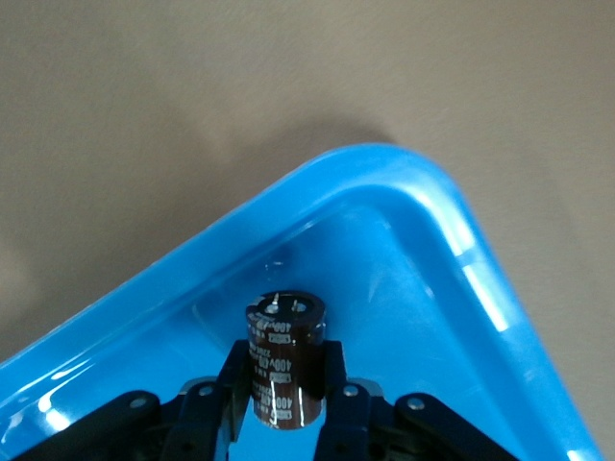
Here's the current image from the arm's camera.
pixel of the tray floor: (x=404, y=288)
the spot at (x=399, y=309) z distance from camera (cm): 16
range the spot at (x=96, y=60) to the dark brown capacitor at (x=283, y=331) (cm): 12
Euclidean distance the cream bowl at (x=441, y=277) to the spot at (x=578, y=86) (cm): Not in the image
